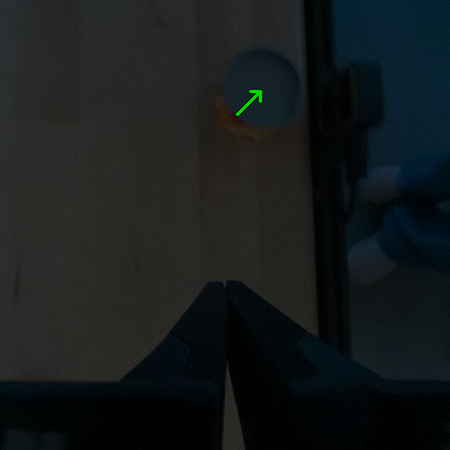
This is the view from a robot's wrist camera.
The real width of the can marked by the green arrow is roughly 6.5 centimetres.
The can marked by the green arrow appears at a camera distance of 31.0 centimetres.
